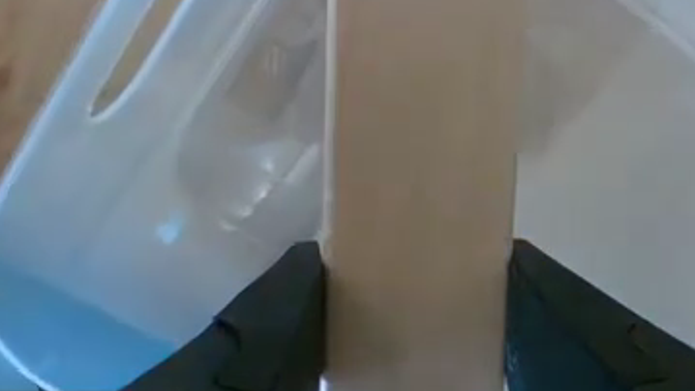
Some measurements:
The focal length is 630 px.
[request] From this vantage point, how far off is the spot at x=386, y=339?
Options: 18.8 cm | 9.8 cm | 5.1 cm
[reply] 9.8 cm
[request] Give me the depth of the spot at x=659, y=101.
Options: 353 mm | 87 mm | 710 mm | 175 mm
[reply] 175 mm
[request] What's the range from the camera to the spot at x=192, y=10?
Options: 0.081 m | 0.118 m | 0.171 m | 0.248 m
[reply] 0.171 m
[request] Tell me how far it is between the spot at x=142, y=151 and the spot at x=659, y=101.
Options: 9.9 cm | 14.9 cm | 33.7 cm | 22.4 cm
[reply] 14.9 cm
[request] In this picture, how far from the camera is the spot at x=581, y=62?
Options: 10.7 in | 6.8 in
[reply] 6.8 in
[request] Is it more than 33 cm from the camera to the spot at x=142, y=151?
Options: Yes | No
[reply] No
